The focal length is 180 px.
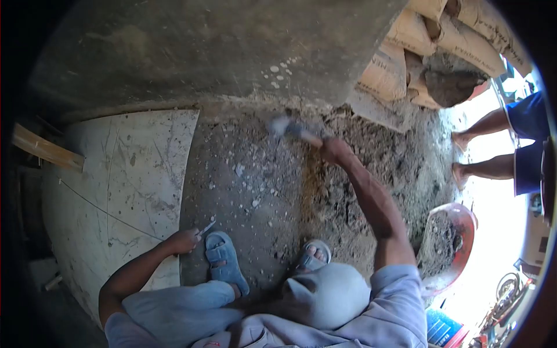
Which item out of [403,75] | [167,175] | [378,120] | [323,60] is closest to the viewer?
[323,60]

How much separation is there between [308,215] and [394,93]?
1.581 ft

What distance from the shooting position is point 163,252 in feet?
1.142

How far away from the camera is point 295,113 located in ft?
1.895

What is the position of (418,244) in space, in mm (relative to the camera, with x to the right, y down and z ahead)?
(620, 289, 605)

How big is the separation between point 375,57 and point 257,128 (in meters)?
0.450

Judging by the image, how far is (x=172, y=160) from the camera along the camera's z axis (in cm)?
55.8

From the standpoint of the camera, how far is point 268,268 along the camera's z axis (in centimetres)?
57.6

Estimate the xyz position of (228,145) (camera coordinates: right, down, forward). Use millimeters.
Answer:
(-194, -127, 608)

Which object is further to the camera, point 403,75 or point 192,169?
point 192,169

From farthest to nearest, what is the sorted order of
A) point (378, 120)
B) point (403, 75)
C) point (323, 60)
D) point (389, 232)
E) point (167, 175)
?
point (167, 175)
point (378, 120)
point (403, 75)
point (389, 232)
point (323, 60)

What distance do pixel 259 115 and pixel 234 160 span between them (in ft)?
0.591

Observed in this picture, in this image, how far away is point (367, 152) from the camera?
0.584 metres

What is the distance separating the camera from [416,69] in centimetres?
38.0

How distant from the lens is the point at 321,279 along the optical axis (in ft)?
0.716

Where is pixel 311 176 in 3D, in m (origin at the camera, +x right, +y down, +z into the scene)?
(0.093, -0.015, 0.593)

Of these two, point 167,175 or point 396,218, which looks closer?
point 396,218

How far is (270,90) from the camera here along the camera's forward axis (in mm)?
384

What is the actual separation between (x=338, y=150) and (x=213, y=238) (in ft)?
1.570

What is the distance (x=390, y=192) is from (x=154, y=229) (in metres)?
0.930

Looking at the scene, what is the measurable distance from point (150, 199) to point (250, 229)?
0.422 metres

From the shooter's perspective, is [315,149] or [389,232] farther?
[315,149]

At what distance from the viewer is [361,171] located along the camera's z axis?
0.404 m
